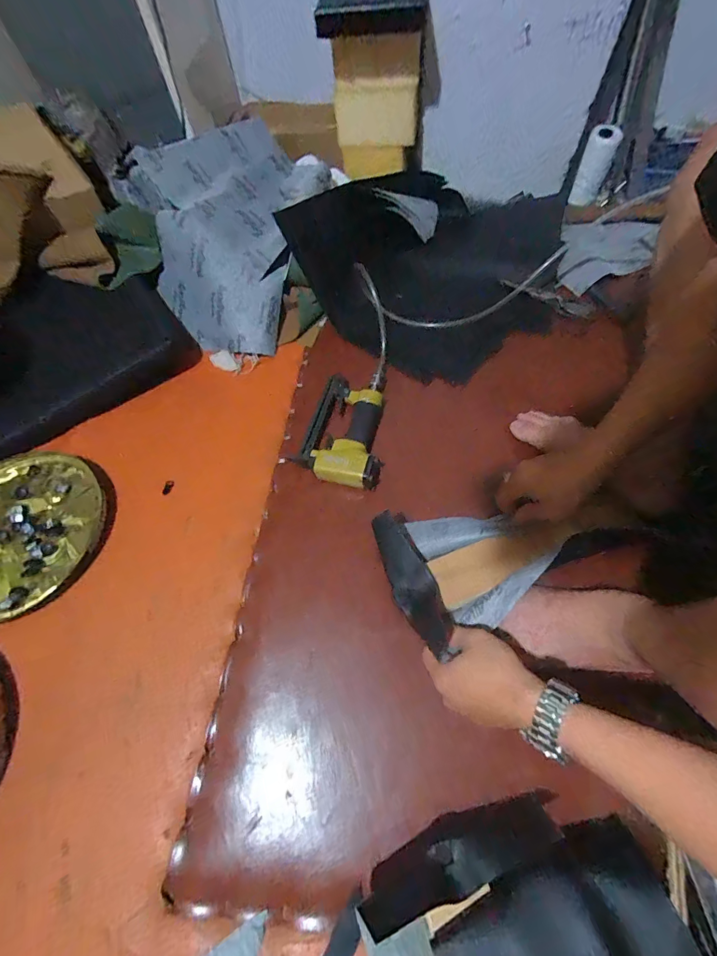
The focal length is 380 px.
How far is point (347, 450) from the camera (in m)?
0.61
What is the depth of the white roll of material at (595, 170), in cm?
84.9
